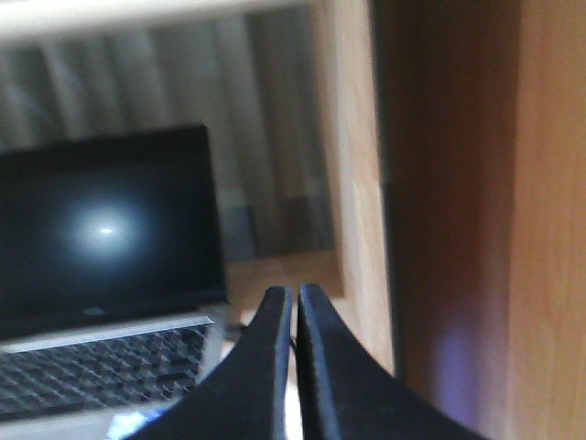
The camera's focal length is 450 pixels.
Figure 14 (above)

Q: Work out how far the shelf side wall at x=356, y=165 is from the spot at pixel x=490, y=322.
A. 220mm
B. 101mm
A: A
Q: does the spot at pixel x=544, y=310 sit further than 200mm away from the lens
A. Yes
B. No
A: A
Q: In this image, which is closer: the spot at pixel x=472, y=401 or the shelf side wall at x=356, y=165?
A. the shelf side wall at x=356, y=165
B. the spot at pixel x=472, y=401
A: A
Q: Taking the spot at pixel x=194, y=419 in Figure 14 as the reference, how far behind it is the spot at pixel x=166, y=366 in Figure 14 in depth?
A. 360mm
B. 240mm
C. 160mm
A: A
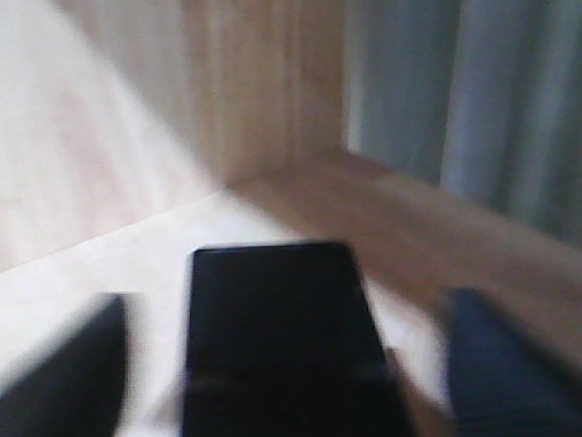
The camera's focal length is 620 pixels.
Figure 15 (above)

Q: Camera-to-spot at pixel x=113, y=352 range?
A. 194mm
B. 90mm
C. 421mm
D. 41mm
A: B
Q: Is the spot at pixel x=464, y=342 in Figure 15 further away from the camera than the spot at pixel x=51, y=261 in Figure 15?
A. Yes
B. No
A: B
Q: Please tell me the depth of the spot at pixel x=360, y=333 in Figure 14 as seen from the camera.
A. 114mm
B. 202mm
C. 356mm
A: C
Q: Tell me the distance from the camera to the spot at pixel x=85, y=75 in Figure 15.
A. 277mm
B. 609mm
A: A
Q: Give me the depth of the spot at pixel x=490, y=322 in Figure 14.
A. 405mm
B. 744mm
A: A
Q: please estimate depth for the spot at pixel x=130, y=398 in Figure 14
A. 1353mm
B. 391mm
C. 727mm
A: B
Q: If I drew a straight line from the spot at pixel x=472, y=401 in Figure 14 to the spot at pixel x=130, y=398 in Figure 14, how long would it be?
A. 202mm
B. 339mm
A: B
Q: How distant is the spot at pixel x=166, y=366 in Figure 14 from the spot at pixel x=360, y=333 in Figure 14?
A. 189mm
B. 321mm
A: A
